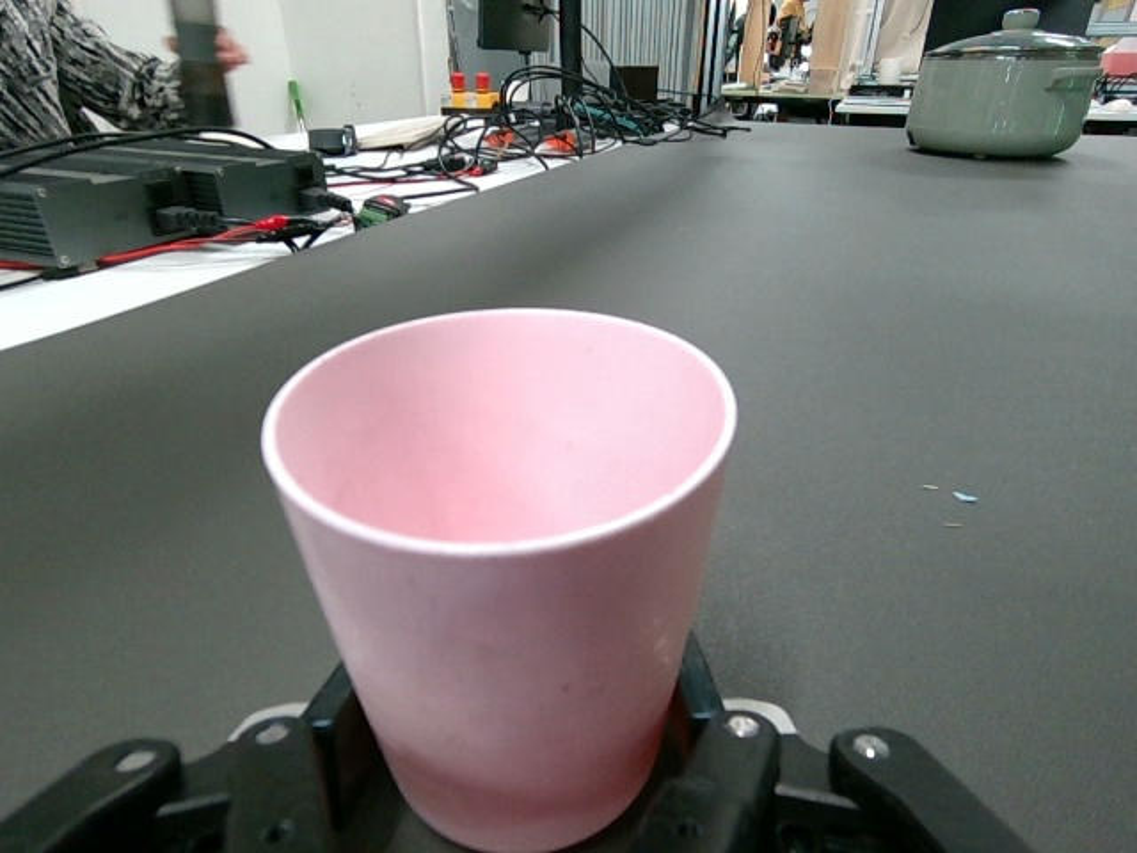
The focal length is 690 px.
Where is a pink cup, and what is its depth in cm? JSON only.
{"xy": [500, 478], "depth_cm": 15.0}
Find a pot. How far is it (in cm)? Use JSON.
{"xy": [1004, 93], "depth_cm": 96.9}
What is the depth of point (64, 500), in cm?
22.5
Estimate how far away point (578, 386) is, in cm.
14.0
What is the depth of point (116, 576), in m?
0.192
